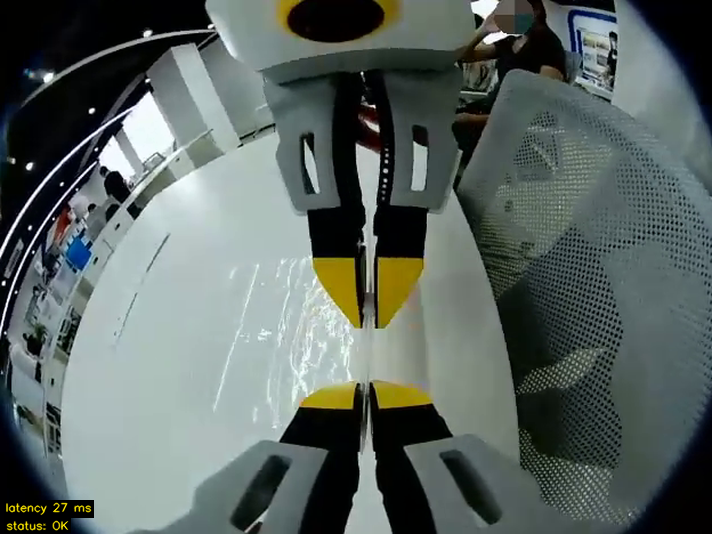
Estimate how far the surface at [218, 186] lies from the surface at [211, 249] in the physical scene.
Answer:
distance from the surface at [211, 249] to the surface at [218, 186] is roughly 10.9 in
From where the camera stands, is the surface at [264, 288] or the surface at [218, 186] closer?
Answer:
Depth-wise, of the surface at [264, 288] and the surface at [218, 186], the nearer is the surface at [264, 288].
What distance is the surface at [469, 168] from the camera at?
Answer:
Measured from the camera, the surface at [469, 168] is 9.8 in away.
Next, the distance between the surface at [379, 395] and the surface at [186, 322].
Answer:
The 3D distance between the surface at [379, 395] and the surface at [186, 322] comes to 10.7 in.
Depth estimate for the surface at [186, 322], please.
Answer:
Seen from the camera, the surface at [186, 322] lies at a depth of 9.6 in.
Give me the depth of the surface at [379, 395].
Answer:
The camera is separated from the surface at [379, 395] by 3.5 in.
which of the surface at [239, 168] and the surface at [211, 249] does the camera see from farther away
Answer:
In terms of distance to the camera, between the surface at [239, 168] and the surface at [211, 249] the larger belongs to the surface at [239, 168].
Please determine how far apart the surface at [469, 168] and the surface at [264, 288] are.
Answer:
A string stretched from the surface at [469, 168] to the surface at [264, 288] would measure 10.7 in.
